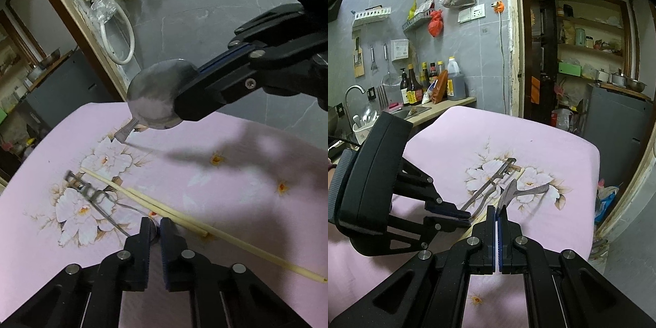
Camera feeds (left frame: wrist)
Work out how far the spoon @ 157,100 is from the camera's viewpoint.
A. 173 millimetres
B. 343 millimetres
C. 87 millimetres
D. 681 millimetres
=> C. 87 millimetres
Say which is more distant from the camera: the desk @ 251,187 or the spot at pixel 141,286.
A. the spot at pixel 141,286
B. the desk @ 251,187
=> B. the desk @ 251,187
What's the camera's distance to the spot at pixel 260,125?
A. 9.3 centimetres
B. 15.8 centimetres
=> B. 15.8 centimetres
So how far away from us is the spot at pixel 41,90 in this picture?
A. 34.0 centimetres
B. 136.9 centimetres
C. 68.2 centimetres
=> C. 68.2 centimetres
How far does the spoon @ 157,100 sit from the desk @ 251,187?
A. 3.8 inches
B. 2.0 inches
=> A. 3.8 inches
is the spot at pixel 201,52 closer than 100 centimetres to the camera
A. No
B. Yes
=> B. Yes
